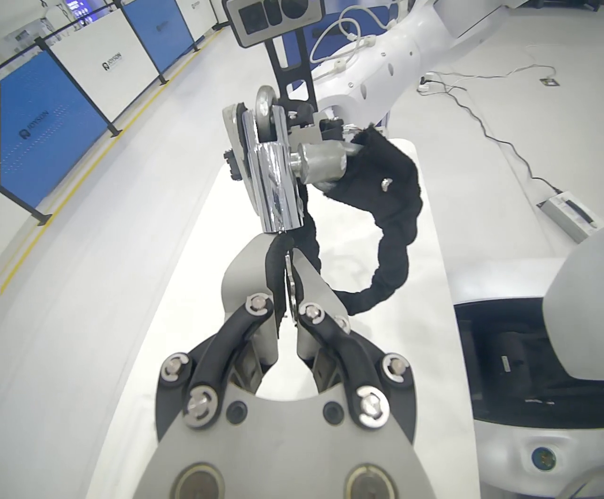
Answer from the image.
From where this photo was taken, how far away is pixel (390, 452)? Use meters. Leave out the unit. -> 0.05
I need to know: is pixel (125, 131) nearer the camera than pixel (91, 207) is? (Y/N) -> N.
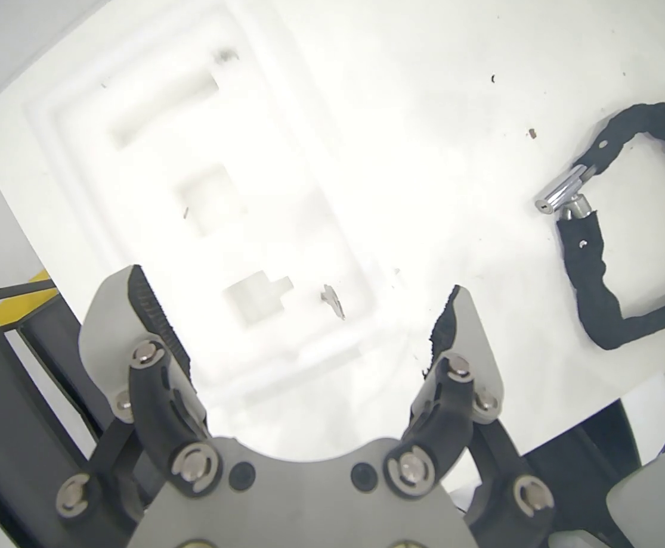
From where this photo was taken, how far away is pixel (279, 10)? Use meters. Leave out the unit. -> 0.24
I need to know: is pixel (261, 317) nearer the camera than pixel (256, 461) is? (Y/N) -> N.
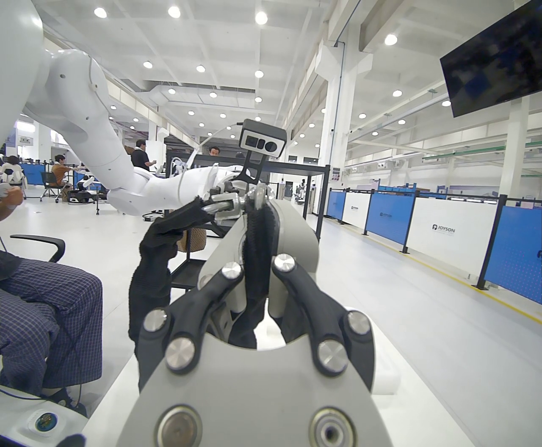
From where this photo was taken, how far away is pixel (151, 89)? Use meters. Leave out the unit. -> 5.94
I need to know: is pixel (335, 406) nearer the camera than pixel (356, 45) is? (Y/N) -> Y.
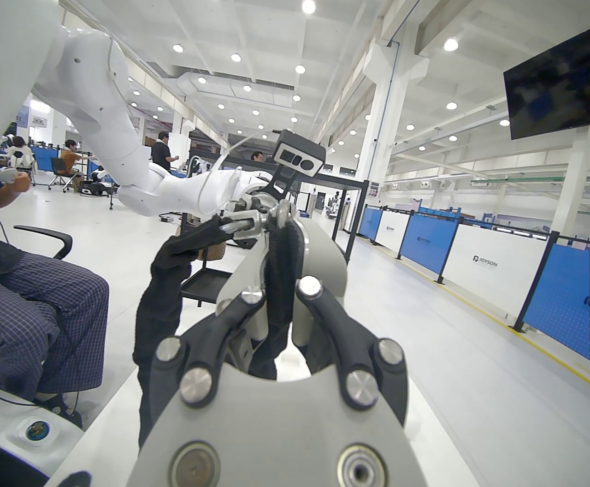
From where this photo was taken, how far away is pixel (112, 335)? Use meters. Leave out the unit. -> 1.03
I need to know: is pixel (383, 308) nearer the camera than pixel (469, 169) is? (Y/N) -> Y.
